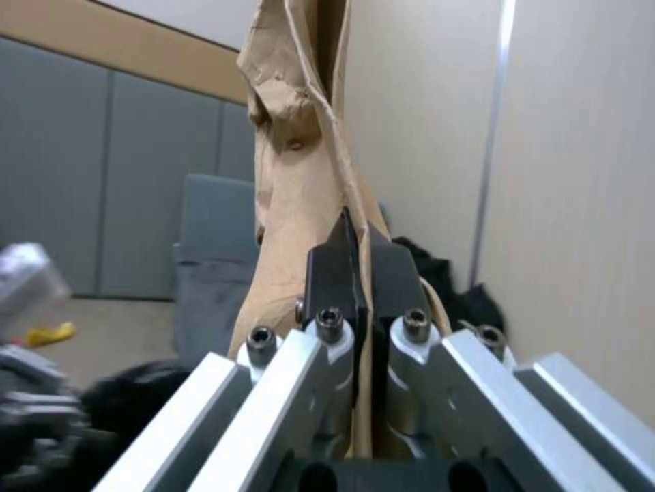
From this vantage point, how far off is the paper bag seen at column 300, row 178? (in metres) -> Somewhere near 0.17 m.
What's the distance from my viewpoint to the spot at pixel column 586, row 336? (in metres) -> Roughly 0.73 m from the viewpoint.
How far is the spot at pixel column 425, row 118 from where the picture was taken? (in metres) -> That's 1.23 m.
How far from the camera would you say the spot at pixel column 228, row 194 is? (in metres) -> About 1.70 m.
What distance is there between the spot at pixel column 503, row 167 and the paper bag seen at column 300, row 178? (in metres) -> It comes to 0.93 m.
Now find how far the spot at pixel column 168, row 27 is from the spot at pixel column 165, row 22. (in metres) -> Just about 0.02 m.
